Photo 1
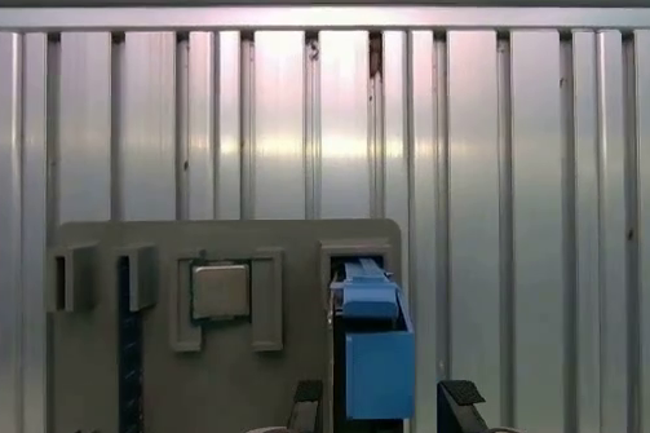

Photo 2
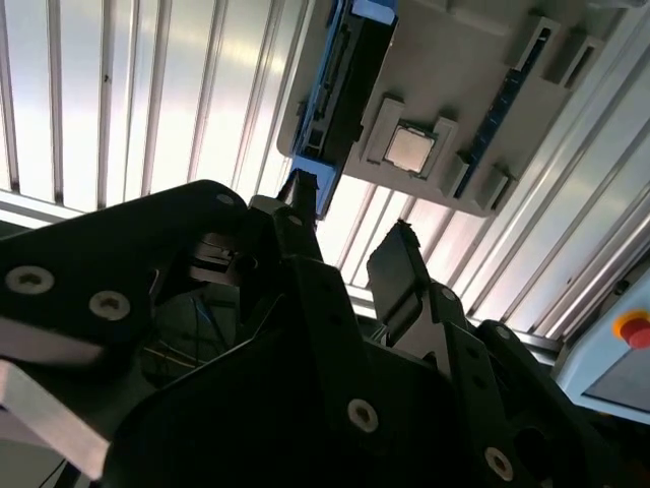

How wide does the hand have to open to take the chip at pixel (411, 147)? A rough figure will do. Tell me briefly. My estimate is 3 centimeters.
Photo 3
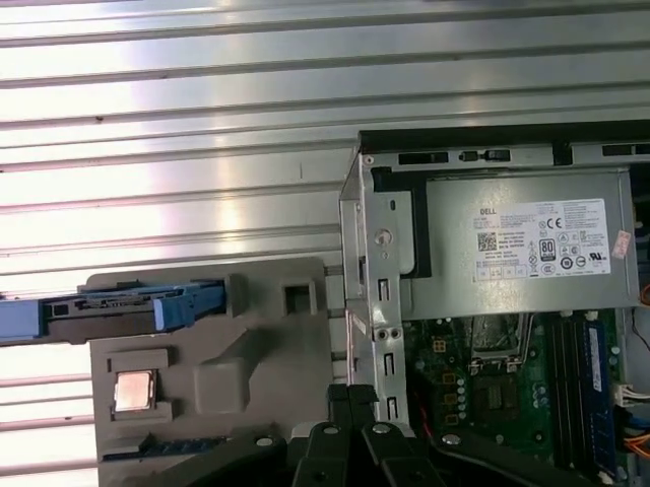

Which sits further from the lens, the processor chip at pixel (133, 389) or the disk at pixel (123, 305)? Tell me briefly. The processor chip is the farther one.
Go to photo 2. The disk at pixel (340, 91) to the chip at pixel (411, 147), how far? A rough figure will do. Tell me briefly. 17 centimeters or so.
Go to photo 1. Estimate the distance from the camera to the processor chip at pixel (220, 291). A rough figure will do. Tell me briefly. 30 centimeters from the camera.
